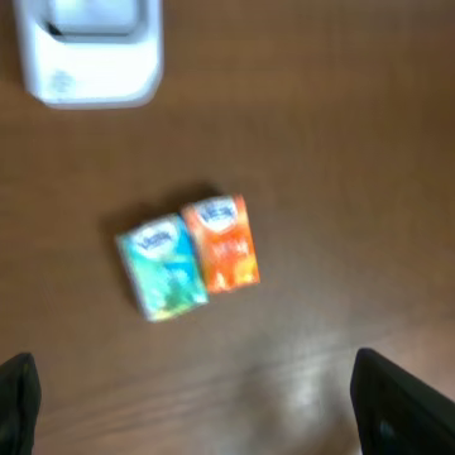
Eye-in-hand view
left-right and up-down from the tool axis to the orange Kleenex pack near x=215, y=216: 15mm to the right / 70mm down
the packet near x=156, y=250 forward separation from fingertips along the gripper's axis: 213mm
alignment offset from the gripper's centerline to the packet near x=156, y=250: 33mm to the left / 87mm down
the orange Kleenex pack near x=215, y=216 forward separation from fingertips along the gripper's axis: 241mm
